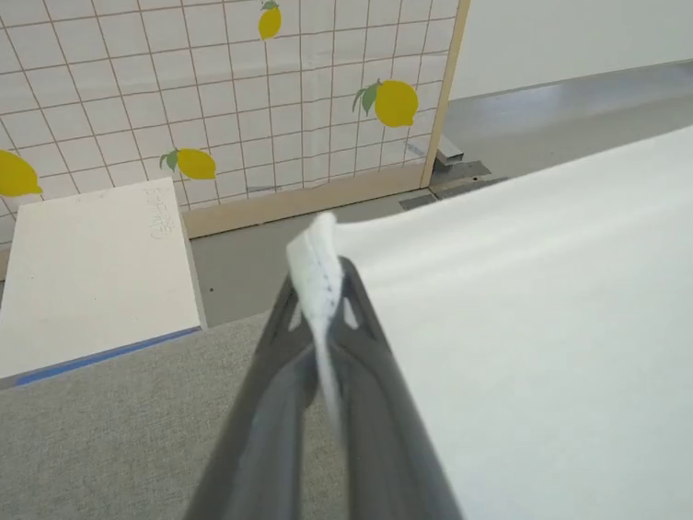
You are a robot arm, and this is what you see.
Operator: Ranking the screen near (89, 46) and the point at (184, 494) by distance from the camera, which comes out farther?
Robot: the screen near (89, 46)
Operator: How far away does the point at (280, 128) sit from the point where this was shot?
Robot: 67.9 cm
Operator: Find the distance between the point at (541, 63) and the camera.
Robot: 102.2 cm
